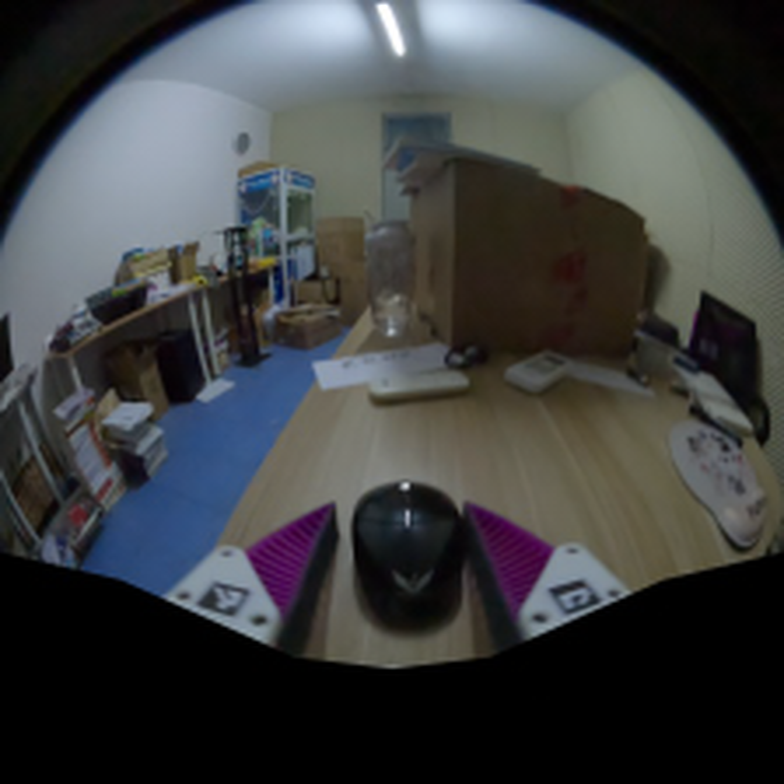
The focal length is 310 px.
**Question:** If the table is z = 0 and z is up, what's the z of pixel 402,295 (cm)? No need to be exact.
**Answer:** 8

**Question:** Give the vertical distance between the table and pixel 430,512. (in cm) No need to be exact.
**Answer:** 4

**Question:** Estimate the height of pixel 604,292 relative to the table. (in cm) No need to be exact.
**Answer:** 13

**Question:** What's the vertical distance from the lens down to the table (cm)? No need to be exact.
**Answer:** 18

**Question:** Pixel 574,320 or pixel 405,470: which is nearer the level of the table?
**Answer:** pixel 405,470

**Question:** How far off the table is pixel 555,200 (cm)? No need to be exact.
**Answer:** 27

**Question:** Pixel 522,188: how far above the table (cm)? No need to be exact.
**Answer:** 28

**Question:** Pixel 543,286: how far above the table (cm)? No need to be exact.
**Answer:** 12

